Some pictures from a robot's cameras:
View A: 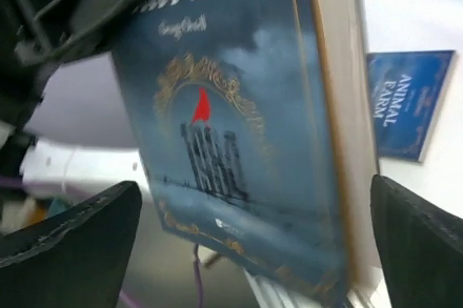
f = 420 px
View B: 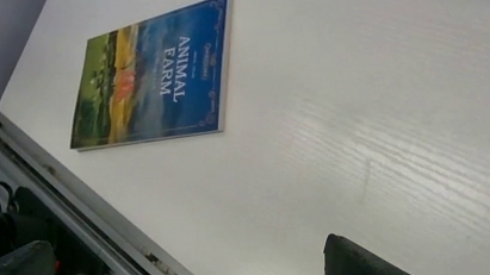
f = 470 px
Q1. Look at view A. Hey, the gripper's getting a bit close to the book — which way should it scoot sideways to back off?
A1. left

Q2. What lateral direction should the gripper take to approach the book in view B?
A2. left

